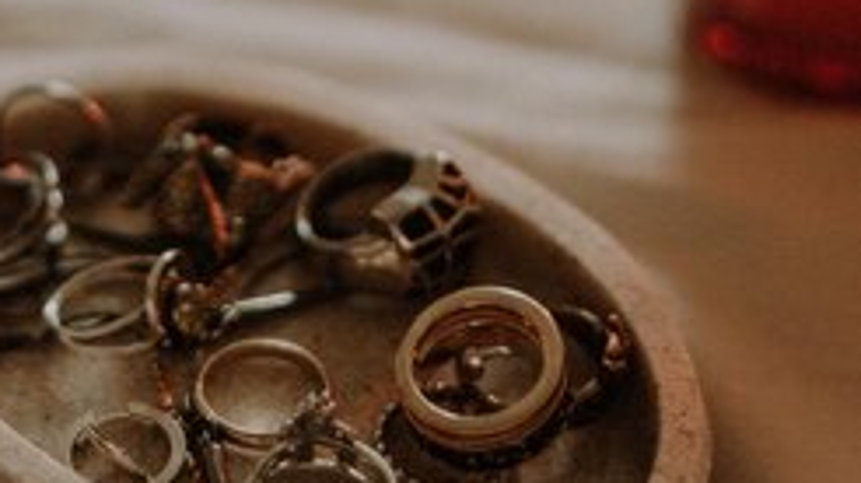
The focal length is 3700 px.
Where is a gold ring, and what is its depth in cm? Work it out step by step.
Location: (484, 372)
Opposite edges: (446, 453), (519, 292)
Size in pixels = √((519 - 446)² + (453 - 292)²) = 177 px
Actual size ≈ 2.4 cm
Depth = focal length × actual size / size in pixels = 3700 × 2.4 / 177 = 50.2 cm
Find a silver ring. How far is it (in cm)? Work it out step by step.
Location: (390, 218)
Opposite edges: (295, 218), (477, 225)
Size in pixels = √((477 - 295)² + (225 - 218)²) = 182 px
Actual size ≈ 2.6 cm
Depth = focal length × actual size / size in pixels = 3700 × 2.6 / 182 = 52.9 cm
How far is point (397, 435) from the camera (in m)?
0.500
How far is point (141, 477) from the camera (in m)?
0.493
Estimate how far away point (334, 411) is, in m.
0.505
